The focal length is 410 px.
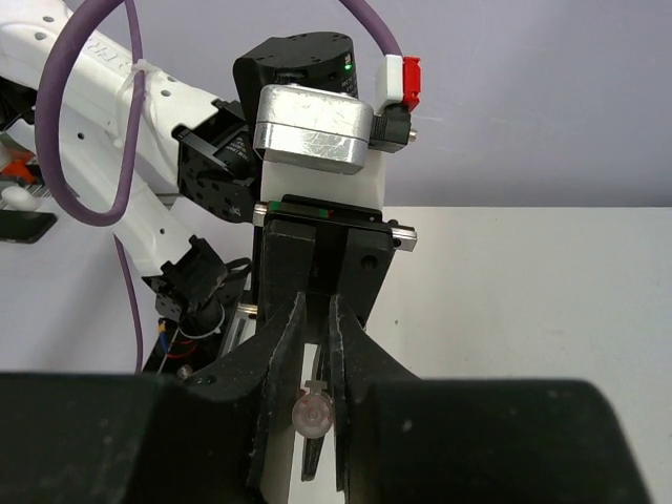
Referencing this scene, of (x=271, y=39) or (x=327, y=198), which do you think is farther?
(x=271, y=39)

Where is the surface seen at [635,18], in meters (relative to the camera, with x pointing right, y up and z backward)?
(0.388, 0.311, -0.529)

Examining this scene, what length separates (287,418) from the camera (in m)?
0.102

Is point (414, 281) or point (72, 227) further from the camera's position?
point (72, 227)

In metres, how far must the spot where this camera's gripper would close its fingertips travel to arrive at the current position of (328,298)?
0.056

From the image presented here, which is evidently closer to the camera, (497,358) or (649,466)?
(649,466)

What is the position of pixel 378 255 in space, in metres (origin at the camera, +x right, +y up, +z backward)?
(0.019, 0.001, -0.184)

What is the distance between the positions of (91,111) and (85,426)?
0.353 m

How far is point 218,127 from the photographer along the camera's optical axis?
0.299 meters

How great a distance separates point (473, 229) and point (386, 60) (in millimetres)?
555

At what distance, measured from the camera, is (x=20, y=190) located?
82.0cm

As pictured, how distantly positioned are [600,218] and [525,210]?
0.115 m

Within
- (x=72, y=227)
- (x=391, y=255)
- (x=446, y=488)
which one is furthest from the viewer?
(x=72, y=227)

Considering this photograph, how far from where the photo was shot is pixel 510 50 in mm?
574

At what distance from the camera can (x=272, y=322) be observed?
0.371ft

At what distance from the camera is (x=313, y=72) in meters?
0.215

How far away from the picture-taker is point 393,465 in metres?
0.038

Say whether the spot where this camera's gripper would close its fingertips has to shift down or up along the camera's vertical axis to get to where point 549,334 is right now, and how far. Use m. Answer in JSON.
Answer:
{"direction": "down", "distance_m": 0.081}

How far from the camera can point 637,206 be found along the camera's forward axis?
721 mm

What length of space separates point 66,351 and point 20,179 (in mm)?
579

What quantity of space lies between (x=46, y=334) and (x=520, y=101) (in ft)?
2.596

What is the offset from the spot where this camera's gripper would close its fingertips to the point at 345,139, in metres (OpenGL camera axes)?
(0.010, 0.059, 0.002)

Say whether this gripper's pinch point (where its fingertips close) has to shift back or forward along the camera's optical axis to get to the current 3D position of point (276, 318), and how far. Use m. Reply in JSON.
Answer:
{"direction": "back", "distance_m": 0.031}

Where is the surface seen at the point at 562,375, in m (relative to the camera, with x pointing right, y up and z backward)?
(0.269, -0.139, -0.485)

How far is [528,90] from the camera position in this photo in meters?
0.609

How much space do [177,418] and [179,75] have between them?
2.390 feet

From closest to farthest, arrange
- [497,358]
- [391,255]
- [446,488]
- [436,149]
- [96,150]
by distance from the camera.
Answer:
[446,488] → [391,255] → [96,150] → [497,358] → [436,149]
